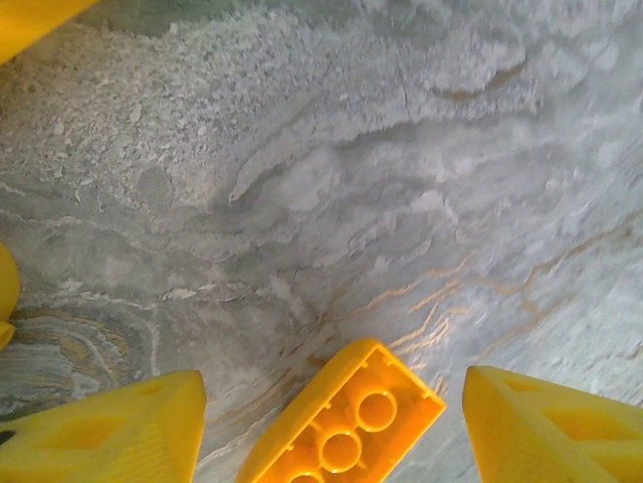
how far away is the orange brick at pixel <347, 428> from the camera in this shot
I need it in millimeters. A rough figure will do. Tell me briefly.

The camera is 119 millimetres from the orange brick at pixel <347, 428>.

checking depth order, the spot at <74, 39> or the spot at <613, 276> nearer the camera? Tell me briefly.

The spot at <74, 39> is closer to the camera.

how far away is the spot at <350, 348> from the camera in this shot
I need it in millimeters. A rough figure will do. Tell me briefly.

The camera is 128 millimetres from the spot at <350, 348>.

